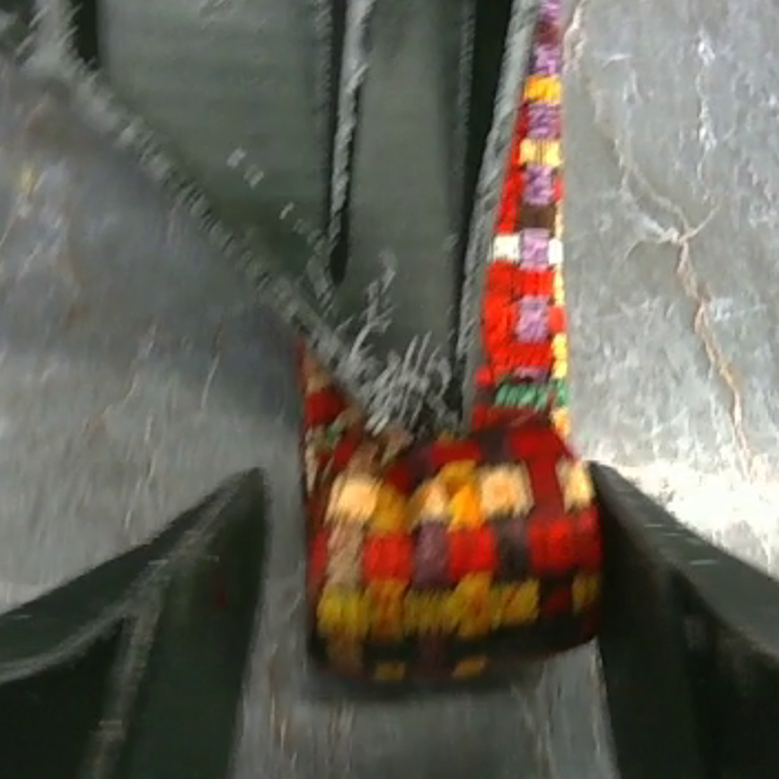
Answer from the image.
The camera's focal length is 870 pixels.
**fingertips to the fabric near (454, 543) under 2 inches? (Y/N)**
Y

